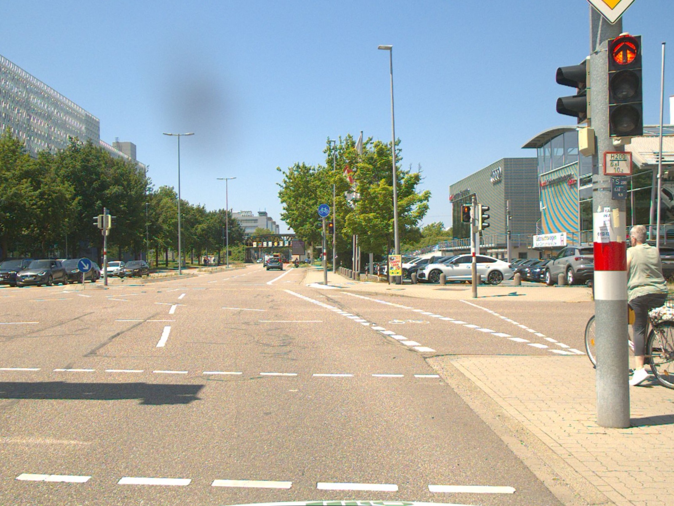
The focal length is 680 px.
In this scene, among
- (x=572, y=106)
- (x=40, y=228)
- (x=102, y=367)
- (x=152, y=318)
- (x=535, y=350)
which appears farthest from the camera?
(x=40, y=228)

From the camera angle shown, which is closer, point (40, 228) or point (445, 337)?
point (445, 337)

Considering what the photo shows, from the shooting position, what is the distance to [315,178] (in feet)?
217

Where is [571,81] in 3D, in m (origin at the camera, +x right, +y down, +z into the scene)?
(2.19, -1.52, 6.37)

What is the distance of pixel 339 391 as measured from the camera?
747 cm

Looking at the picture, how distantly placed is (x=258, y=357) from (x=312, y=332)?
2896mm

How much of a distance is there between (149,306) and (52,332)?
629cm

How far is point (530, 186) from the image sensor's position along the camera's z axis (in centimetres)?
7608

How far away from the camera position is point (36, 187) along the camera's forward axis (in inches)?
2673

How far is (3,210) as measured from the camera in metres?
61.4

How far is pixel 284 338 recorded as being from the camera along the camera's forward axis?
11821mm

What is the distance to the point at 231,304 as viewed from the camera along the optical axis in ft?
64.9

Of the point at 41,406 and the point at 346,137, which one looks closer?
the point at 41,406

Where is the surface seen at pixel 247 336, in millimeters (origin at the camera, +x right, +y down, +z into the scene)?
(-1595, 1426, 12137)

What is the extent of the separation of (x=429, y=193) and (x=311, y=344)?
22577mm

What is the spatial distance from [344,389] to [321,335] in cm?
479

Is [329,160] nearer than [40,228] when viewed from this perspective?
Yes

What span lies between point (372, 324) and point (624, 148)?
1460 inches

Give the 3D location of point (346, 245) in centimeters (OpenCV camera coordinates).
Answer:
(77, -63, 5642)

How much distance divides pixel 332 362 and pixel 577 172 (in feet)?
165

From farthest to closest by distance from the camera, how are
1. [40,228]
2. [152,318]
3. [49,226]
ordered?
[49,226], [40,228], [152,318]

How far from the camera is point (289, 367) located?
905 centimetres

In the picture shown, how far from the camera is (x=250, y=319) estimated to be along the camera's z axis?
50.0 ft
